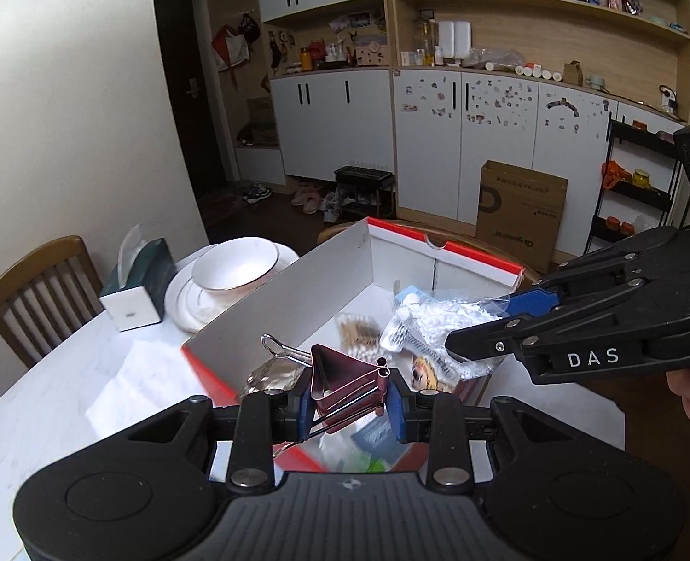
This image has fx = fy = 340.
From where the picture was taken, the spot at (363, 89) is about 184.7cm away.
The spot at (179, 380) and the spot at (408, 370) are 27.7cm apart.
The distance from the spot at (493, 207) to the spot at (363, 89) is 103.5cm.
From where the picture was taken, the spot at (595, 68) is about 119.6cm away.
In camera coordinates, the spot at (560, 120) has a depth of 129.5cm.
Ranking the spot at (493, 207) and the spot at (408, 370) by depth, the farther comes out as the spot at (493, 207).
